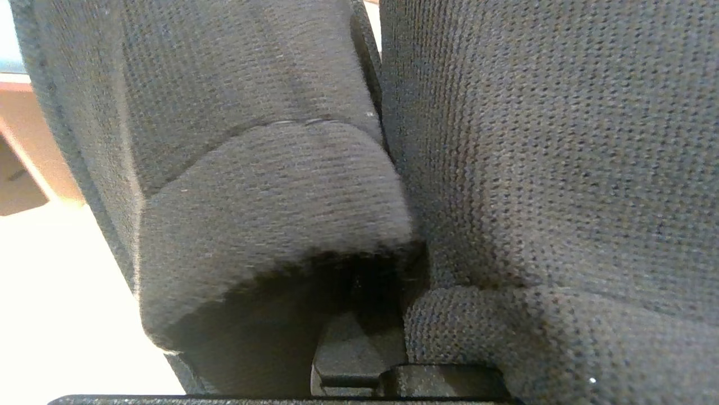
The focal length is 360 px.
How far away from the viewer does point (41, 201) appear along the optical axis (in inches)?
34.58

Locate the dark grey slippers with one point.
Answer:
(252, 196)
